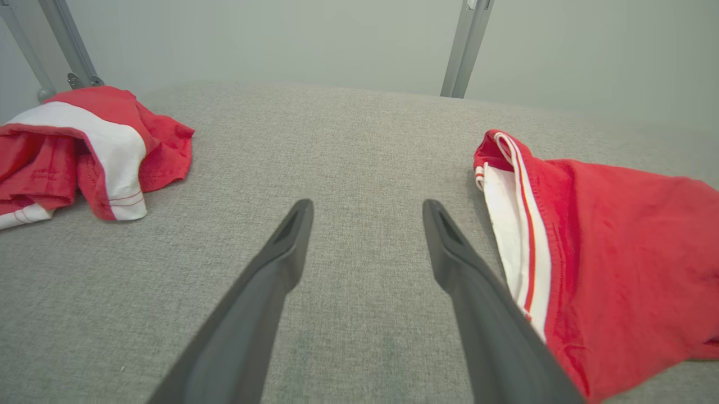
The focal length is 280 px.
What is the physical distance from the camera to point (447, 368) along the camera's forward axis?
0.146m

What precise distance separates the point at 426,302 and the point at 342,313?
0.052 metres

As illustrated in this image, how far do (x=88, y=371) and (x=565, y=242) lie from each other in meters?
0.289

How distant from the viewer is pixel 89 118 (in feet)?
0.650

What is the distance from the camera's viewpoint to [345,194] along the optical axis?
0.228m

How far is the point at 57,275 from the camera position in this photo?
0.163 m

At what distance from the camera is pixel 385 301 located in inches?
6.61

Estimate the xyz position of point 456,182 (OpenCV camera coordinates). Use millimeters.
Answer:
(89, -10, 248)

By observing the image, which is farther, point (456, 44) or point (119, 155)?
point (456, 44)

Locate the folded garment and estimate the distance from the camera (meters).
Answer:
[606,252], 0.164 meters

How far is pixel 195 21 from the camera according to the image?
0.656 m

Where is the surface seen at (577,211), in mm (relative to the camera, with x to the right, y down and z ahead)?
(151, 12, 184)

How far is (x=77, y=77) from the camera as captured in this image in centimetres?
75.1

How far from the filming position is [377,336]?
155 millimetres

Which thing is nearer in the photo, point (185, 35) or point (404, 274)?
point (404, 274)

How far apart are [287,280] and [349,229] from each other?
0.123 metres

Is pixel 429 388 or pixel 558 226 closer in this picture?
pixel 429 388

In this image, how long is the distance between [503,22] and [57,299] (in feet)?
2.786
